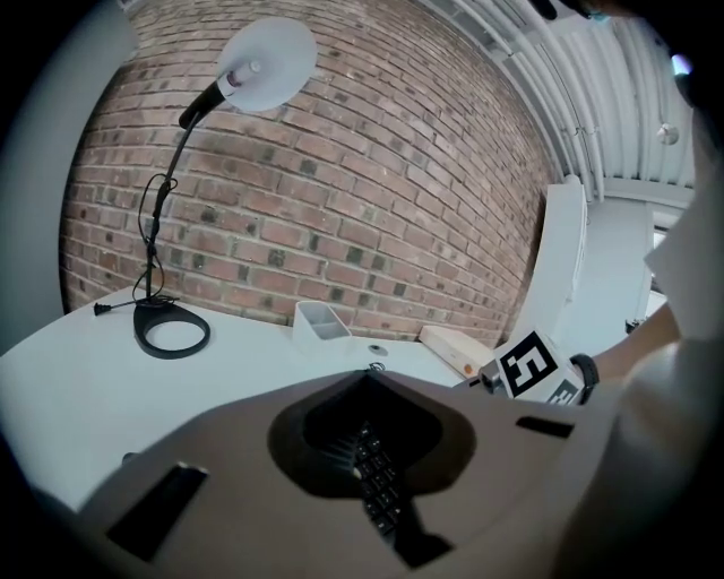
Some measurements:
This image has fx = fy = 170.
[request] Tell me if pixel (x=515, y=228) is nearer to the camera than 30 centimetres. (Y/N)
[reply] N.
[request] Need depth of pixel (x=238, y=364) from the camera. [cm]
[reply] 23.3 centimetres.
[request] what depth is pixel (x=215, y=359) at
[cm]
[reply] 21.9 centimetres.
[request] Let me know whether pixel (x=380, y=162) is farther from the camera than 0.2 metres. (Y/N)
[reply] Y.
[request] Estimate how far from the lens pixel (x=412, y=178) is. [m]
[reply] 0.451 metres.
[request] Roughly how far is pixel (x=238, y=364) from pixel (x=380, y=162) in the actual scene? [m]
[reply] 0.569 metres.
